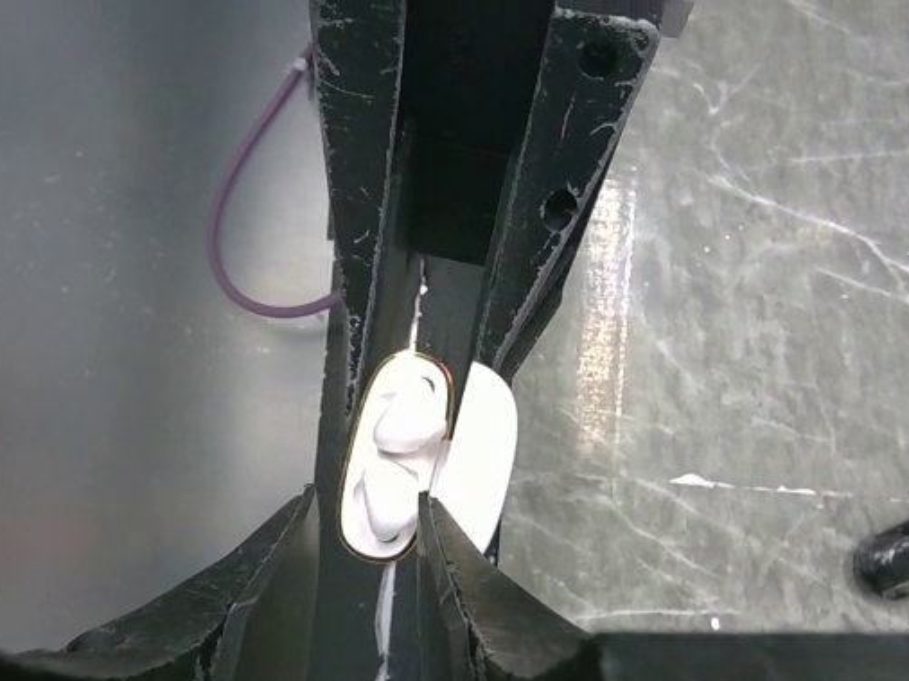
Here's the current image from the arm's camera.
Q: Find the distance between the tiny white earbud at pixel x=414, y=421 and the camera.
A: about 166 mm
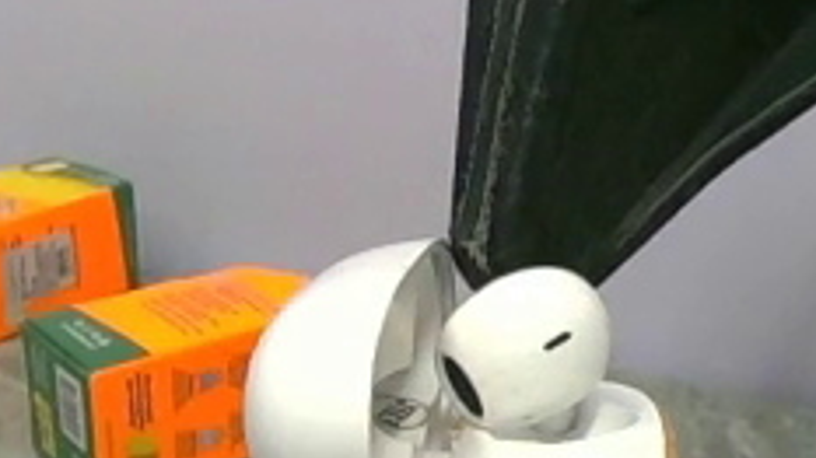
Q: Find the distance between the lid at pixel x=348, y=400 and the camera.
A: about 129 mm
